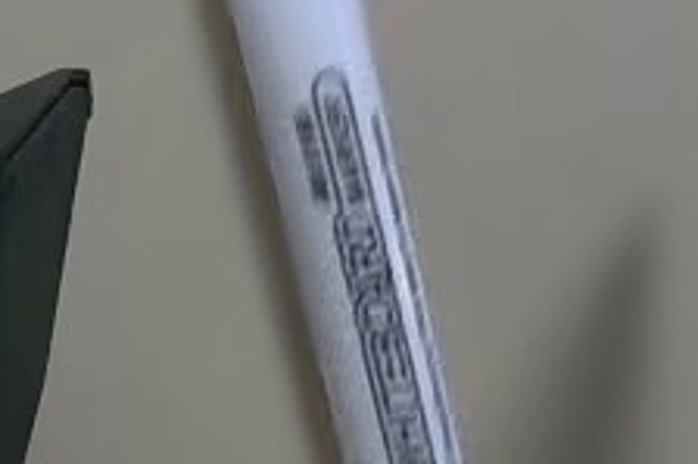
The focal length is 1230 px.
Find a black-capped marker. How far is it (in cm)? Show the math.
Pixel: (359, 256)
Endpoints: (291, 260), (412, 233)
Size in the image = √((412 − 291)² + (260 − 233)²) = 124 px
Real size ≈ 1.5 cm
Distance from the camera = focal length × real size / size in the image = 1230 × 1.5 / 124 = 14.9 cm
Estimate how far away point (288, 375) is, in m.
0.16
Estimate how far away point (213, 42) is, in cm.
15.5
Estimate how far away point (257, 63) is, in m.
0.14
